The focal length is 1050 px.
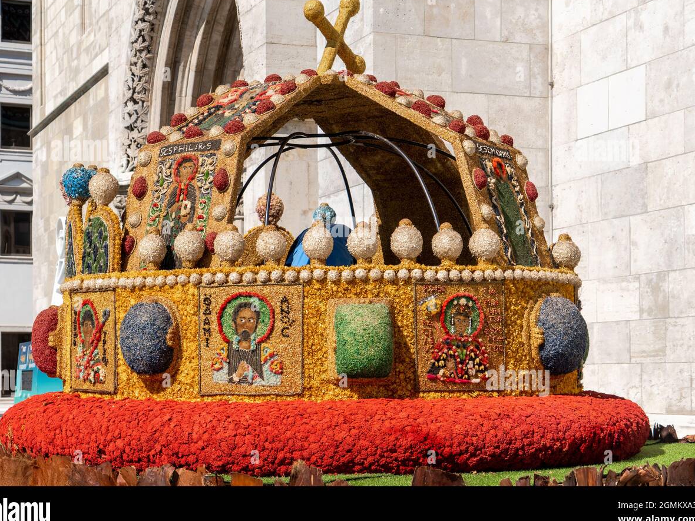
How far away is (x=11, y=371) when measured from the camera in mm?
30435

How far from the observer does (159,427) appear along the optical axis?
302 inches

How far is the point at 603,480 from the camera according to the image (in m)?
6.04

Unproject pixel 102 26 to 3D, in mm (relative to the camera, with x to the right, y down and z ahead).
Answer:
(-5069, -4843, 21759)

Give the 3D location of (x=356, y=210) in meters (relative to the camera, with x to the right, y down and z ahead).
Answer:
(0.10, -0.61, 12.90)

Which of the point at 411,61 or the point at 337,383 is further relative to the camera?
the point at 411,61

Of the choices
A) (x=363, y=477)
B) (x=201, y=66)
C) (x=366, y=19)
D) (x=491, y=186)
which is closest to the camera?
(x=363, y=477)

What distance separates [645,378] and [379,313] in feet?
16.7

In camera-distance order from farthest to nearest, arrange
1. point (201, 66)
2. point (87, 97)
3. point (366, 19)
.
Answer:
point (87, 97), point (201, 66), point (366, 19)

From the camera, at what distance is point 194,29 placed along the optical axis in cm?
1869

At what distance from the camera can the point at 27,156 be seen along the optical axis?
3258 centimetres

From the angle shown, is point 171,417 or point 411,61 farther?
point 411,61

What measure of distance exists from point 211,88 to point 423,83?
6.75 m

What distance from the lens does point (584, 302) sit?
12739mm

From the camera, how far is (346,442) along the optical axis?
7.49 meters

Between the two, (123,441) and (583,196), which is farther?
(583,196)

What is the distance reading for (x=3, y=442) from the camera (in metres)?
9.20

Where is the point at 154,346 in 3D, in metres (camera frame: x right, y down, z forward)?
(-1.48, 0.66, 8.08)

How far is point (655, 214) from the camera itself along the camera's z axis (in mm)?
11720

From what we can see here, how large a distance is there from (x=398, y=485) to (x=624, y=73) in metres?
7.24

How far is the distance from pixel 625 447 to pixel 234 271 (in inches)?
134

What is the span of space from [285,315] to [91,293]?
6.29ft

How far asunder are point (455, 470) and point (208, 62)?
12.7 metres
